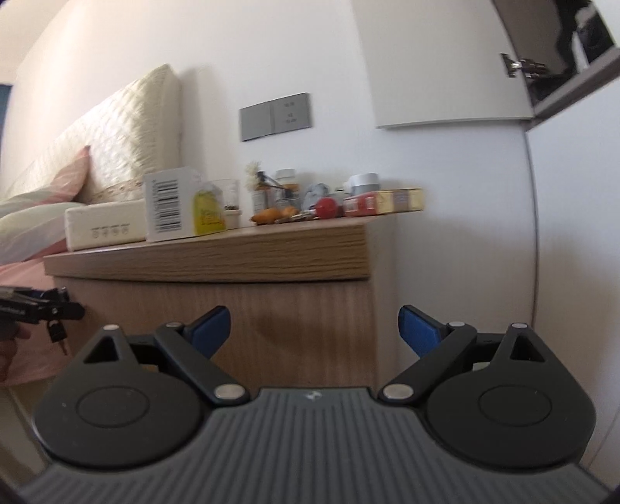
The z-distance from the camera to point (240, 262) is 14.8 centimeters.
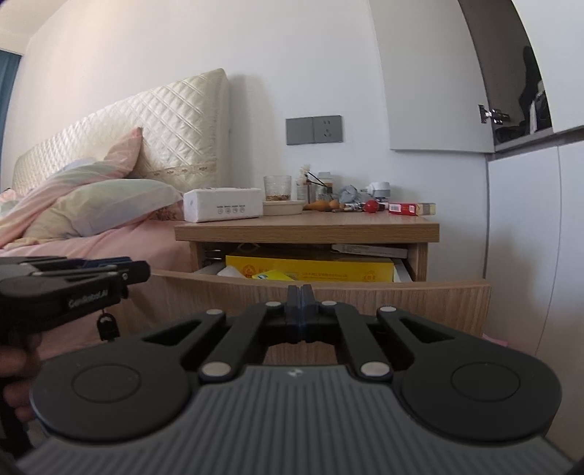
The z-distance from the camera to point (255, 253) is 45.1 centimeters.
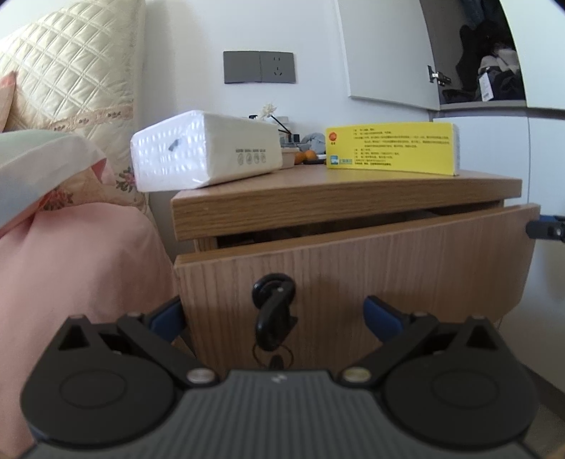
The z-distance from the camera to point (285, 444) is 3.8 centimeters.
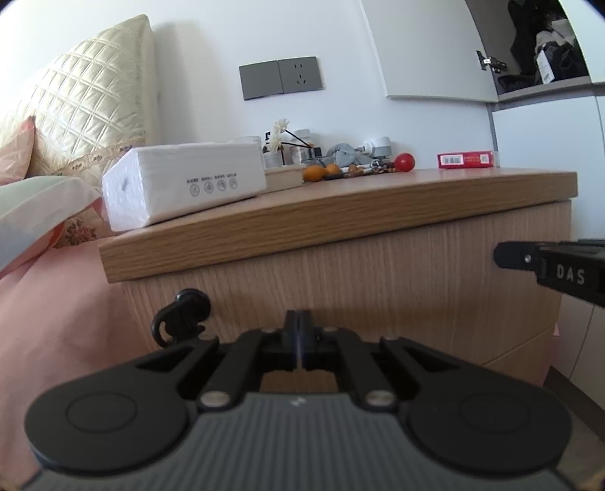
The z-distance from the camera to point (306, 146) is 50.7 centimeters.
